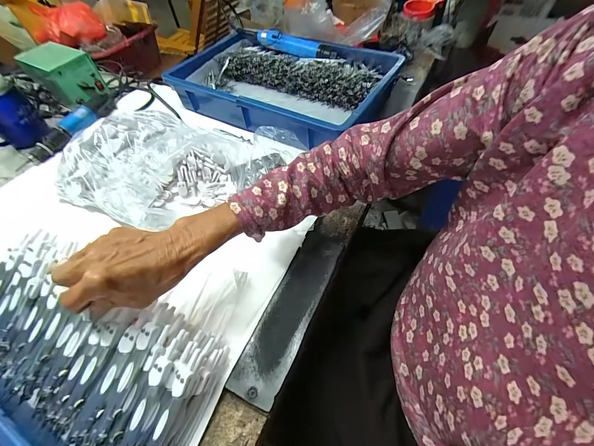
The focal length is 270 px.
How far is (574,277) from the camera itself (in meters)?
0.162

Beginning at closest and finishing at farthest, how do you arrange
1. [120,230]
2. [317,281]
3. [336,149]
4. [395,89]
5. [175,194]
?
[120,230] → [336,149] → [317,281] → [175,194] → [395,89]

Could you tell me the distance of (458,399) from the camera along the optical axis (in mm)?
239

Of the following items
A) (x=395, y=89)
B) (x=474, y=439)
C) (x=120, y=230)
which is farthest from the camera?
(x=395, y=89)

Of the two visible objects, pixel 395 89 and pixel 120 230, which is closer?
pixel 120 230

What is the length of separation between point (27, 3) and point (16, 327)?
3.684 feet

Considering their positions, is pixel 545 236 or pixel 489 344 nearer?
pixel 545 236

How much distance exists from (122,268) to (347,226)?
0.953 ft

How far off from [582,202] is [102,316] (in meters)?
0.395

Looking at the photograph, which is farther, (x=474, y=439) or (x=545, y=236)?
(x=474, y=439)

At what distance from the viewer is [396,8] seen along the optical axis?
2.498 feet

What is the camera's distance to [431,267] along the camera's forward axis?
321 millimetres

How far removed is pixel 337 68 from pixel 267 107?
0.197m

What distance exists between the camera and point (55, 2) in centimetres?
99.1

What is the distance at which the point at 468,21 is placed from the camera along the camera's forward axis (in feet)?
2.259

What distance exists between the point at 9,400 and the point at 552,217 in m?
0.509

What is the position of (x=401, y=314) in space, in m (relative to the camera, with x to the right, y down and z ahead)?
(0.137, 0.120, 0.360)

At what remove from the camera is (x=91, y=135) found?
17.65 inches

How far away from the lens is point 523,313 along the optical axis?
0.657 ft

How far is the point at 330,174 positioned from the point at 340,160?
0.80 inches

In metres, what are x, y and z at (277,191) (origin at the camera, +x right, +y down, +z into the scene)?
(-0.021, -0.033, 0.293)

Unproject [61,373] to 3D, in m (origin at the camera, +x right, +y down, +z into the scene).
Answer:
(-0.229, 0.146, 0.267)

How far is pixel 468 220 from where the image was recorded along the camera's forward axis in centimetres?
29.1
